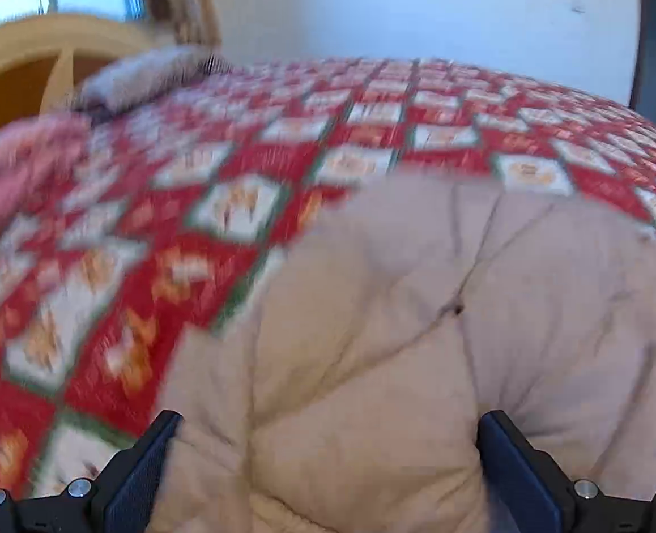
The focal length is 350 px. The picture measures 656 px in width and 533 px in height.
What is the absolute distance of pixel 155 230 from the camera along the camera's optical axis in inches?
11.18

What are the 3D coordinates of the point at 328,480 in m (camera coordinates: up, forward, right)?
(-0.060, 0.085, 0.000)

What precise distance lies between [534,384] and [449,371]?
33 millimetres

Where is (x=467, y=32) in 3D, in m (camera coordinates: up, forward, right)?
(1.310, 1.483, 0.737)

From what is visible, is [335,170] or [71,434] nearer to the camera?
[71,434]

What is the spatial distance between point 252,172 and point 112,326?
0.679 feet

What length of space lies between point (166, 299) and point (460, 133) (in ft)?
1.277

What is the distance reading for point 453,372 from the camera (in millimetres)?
107

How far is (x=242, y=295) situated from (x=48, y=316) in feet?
0.557

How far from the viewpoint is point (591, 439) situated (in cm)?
8.2

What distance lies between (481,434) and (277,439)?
64mm

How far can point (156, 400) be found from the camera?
0.517 feet

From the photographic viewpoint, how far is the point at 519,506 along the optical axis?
0.063 metres

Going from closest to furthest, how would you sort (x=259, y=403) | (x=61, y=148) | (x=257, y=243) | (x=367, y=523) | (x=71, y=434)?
(x=367, y=523), (x=259, y=403), (x=71, y=434), (x=257, y=243), (x=61, y=148)

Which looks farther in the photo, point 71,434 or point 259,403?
point 71,434

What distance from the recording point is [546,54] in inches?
55.35

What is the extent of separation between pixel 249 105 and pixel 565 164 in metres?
0.530

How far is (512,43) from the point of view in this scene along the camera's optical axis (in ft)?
4.734

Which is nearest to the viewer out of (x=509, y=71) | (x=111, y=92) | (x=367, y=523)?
(x=367, y=523)

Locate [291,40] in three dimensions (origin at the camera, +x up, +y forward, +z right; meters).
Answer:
(1.313, 1.701, -0.207)

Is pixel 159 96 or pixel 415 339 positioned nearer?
pixel 415 339

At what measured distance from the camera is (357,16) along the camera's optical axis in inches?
61.54

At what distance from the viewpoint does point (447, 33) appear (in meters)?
1.520
